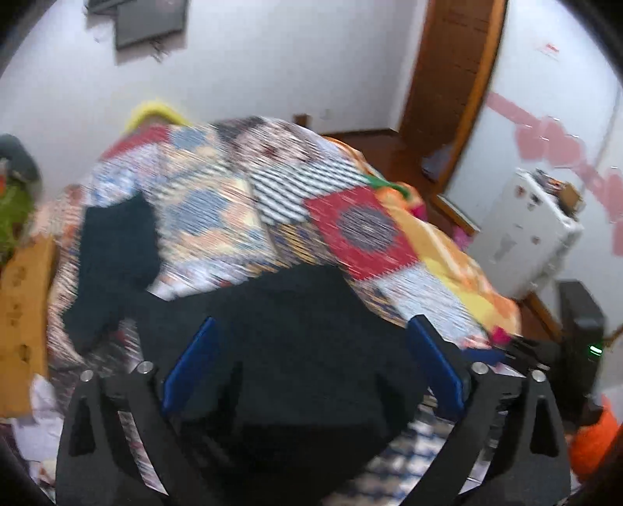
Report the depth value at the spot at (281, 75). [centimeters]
Approx. 126.9 centimeters.
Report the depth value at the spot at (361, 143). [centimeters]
Approx. 194.3 centimeters.
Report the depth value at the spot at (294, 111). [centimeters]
Approx. 153.9 centimeters.
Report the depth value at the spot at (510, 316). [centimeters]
Approx. 32.2 centimeters.
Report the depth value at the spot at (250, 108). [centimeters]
Approx. 135.0 centimeters.
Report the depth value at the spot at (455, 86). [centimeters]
Approx. 133.1 centimeters.
